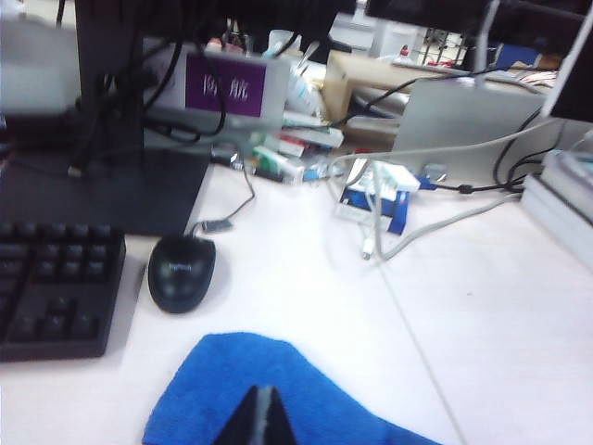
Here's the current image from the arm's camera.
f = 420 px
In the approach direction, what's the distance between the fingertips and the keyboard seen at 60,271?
23.3cm
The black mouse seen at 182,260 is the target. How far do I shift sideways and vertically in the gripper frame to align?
Left by 11.2cm, down by 14.8cm
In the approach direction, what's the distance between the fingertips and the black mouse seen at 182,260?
27.3cm
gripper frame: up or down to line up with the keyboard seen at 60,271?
Down
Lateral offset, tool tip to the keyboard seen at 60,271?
Left by 20.4cm
